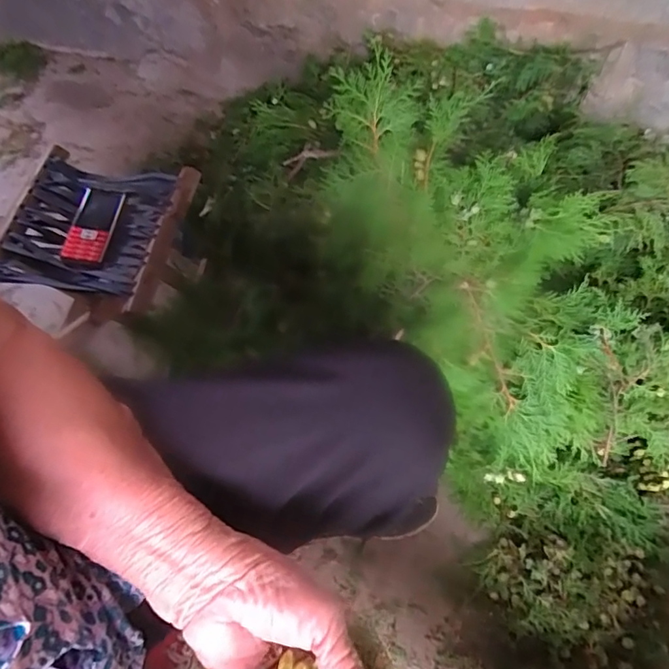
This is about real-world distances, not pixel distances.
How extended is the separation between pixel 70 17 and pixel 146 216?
885 mm

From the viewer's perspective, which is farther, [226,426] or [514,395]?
[514,395]

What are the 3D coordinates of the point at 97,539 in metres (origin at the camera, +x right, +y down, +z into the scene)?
(-0.128, 0.111, 0.267)

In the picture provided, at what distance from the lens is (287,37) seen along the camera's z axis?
3.411ft

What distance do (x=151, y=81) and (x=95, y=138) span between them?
205mm

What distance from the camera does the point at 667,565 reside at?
25.65 inches

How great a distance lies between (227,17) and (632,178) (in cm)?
86.9

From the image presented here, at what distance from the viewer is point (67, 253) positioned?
656 mm

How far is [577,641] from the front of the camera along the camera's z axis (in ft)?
1.927

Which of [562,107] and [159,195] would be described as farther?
[562,107]

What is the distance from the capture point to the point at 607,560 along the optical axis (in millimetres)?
642

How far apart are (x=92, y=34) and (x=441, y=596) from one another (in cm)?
142.8

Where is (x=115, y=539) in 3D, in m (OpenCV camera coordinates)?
(-0.118, 0.111, 0.267)

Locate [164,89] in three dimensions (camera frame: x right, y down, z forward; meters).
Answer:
(-0.407, -0.587, 1.187)

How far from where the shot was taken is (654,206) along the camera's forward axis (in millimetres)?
706

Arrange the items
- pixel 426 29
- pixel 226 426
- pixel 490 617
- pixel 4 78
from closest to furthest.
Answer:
pixel 226 426, pixel 490 617, pixel 426 29, pixel 4 78

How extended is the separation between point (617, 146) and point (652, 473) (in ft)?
1.603

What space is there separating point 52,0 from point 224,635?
1481mm

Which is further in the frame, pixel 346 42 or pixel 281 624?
pixel 346 42

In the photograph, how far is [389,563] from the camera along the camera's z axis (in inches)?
26.61

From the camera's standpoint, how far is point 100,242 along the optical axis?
665 millimetres

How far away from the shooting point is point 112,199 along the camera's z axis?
2.300ft

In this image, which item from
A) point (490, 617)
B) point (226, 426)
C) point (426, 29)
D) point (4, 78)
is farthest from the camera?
point (4, 78)
